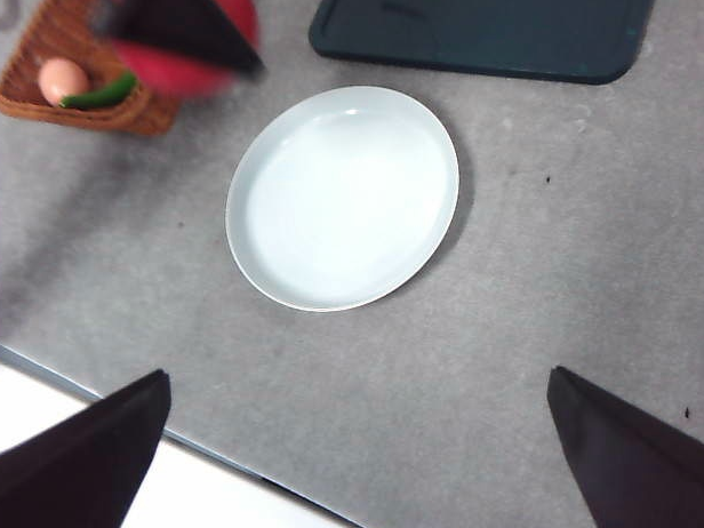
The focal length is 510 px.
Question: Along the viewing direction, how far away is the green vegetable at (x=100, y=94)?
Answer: ~18.3 inches

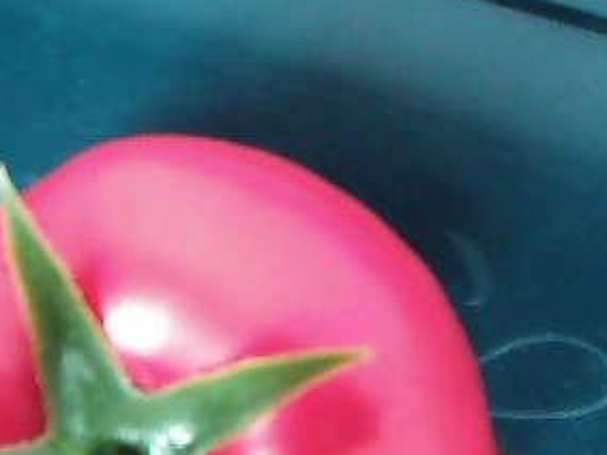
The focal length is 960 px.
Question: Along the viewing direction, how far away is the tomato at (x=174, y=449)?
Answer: ~3.0 inches

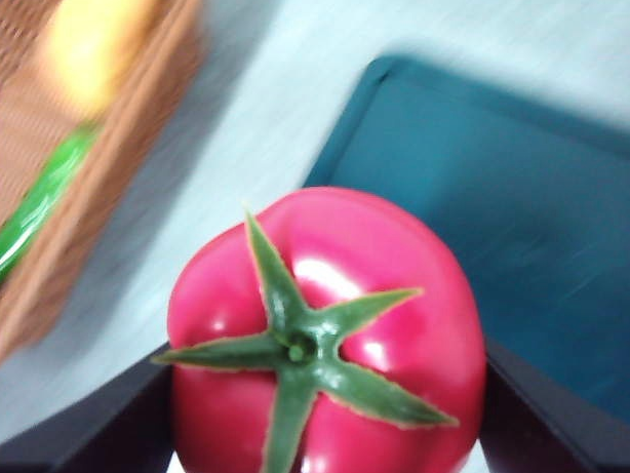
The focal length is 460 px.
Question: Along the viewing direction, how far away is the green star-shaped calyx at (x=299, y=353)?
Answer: ~3.1 inches

